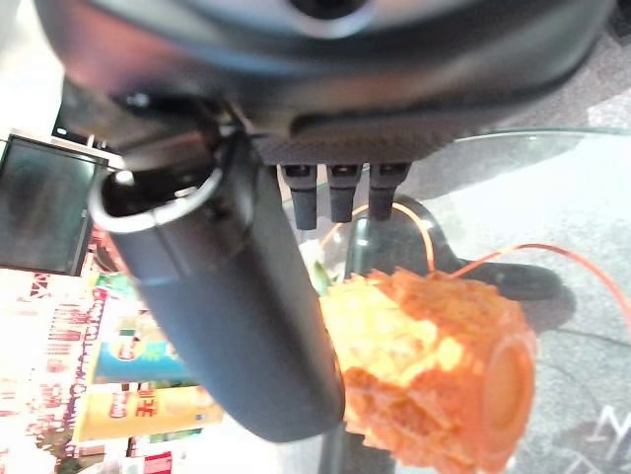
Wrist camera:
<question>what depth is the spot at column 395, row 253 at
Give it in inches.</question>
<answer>11.1 inches</answer>
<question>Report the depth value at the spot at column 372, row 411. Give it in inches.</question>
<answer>5.6 inches</answer>
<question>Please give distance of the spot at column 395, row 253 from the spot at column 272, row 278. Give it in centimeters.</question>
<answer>23.1 centimeters</answer>
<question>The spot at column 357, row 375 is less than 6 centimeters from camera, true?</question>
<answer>No</answer>
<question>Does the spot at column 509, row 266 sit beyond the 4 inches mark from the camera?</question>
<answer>Yes</answer>
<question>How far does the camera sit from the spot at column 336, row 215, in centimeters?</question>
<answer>14.8 centimeters</answer>
